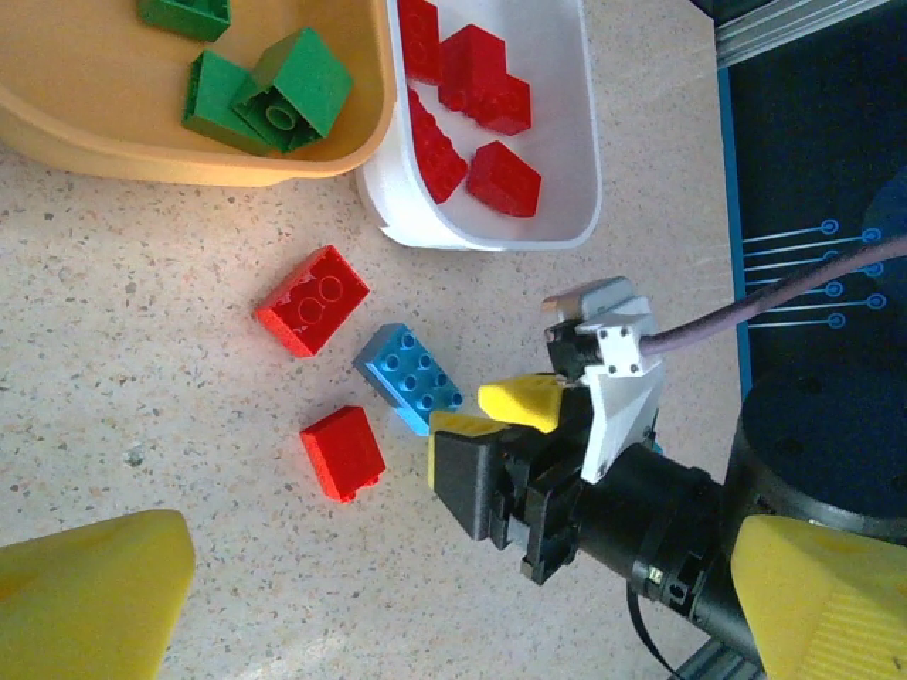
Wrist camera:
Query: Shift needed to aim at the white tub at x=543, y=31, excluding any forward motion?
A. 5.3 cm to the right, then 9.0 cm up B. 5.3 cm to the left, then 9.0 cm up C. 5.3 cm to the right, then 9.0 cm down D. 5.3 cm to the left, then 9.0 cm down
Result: A.
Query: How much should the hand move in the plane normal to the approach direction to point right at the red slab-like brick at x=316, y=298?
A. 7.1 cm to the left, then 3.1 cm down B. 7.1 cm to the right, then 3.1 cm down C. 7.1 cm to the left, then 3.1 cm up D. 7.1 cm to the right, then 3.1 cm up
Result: A.
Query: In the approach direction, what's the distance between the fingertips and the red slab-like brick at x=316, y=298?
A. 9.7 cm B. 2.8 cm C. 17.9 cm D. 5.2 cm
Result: C.
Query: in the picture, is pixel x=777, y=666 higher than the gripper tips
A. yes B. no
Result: B.
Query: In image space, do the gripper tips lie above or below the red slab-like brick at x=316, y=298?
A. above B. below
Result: B.
